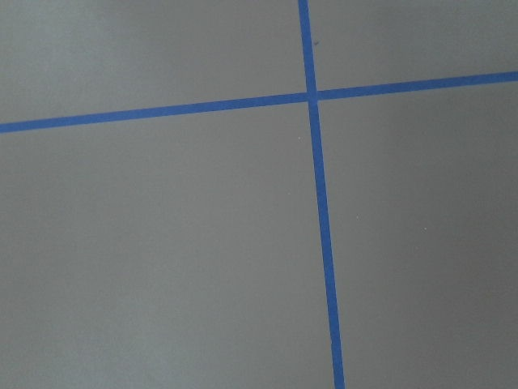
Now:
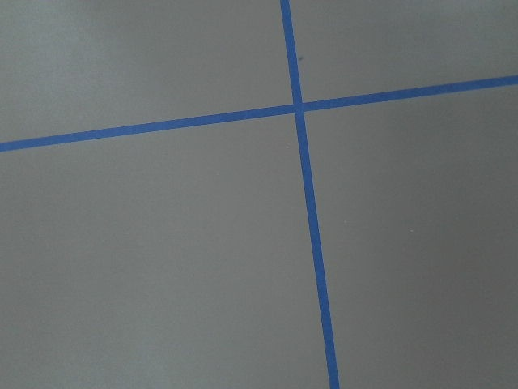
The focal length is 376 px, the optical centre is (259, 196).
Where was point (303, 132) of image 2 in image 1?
[316, 122]
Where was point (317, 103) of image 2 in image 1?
[332, 92]
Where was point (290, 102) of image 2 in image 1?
[304, 90]
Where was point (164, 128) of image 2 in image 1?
[170, 114]
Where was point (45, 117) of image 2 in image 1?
[44, 99]
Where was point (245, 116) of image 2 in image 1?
[256, 103]
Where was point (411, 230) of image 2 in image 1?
[424, 228]
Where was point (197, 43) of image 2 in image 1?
[206, 23]
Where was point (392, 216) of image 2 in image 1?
[405, 213]
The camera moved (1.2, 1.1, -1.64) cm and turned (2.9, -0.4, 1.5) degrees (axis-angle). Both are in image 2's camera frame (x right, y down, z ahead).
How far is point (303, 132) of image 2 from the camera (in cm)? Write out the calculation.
In image 1: (316, 122)
Lens distortion: small
Without the rotation = (316, 122) rotated by (-2.9, 0.4, -1.5) degrees = (316, 140)
Shift in x = 316 - 303 = 13 px
Pixels from centre = 316 - 259 = 57 px
Depth = (focal length * move right - pixels from centre * move ahead) / shift = (376 * 1.2 - 57 * (-1.64)) / 13 = (451.2 - (-93.48)) / 13 = 544.68 / 13 = 41.9 cm
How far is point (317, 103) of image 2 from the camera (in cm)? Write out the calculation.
In image 1: (332, 92)
Lens distortion: small
Without the rotation = (332, 92) rotated by (-2.9, 0.4, -1.5) degrees = (331, 110)
Shift in x = 331 - 317 = 14 px
Pixels from centre = 331 - 259 = 72 px
Depth = (focal length * move right - pixels from centre * move ahead) / shift = (376 * 1.2 - 72 * (-1.64)) / 14 = (451.2 - (-118.08)) / 14 = 569.28 / 14 = 40.7 cm
